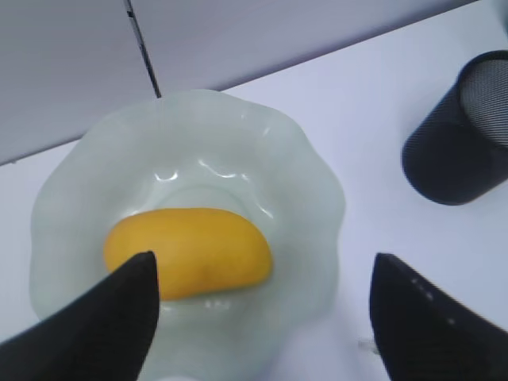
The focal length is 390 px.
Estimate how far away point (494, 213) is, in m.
0.325
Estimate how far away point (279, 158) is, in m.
0.312
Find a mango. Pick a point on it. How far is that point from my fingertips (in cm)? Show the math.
Where the fingertips would meet: pixel (263, 290), depth ≈ 12.0 cm
Mango: pixel (209, 250), depth ≈ 26.2 cm
Ahead = object depth - fingertip depth = 26.2 - 12.0 = 14.2 cm
Right of the fingertips ≈ -3.3 cm
Down from the fingertips ≈ 1.5 cm
Straight-line distance = √(ahead² + right² + down²) = √(14.2² + (-3.3)² + 1.5²) = 14.7 cm
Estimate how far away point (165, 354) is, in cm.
28.2
